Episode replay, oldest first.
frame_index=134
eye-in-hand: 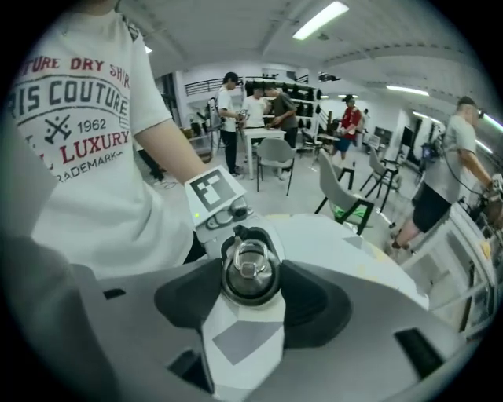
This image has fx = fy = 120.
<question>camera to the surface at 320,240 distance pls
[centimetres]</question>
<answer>~28.0 centimeters</answer>
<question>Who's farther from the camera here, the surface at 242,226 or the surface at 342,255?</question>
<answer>The surface at 342,255</answer>
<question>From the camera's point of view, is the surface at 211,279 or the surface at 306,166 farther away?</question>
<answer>The surface at 306,166</answer>
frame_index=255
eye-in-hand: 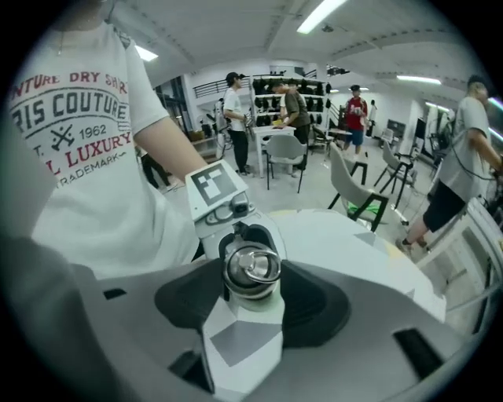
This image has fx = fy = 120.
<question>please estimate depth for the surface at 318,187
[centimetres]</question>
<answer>~160.8 centimeters</answer>
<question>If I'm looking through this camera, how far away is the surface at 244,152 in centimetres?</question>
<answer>~181.9 centimeters</answer>
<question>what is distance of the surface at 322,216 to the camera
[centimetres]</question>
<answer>~30.4 centimeters</answer>
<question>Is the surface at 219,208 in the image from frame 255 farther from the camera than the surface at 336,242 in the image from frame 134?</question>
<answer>No</answer>
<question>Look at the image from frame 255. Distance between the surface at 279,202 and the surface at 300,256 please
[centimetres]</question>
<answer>~126.5 centimeters</answer>
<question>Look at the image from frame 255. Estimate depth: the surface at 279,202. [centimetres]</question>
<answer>~146.9 centimeters</answer>
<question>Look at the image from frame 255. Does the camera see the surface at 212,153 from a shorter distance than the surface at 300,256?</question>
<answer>No</answer>
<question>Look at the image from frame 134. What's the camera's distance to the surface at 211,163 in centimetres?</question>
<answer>~274.6 centimeters</answer>
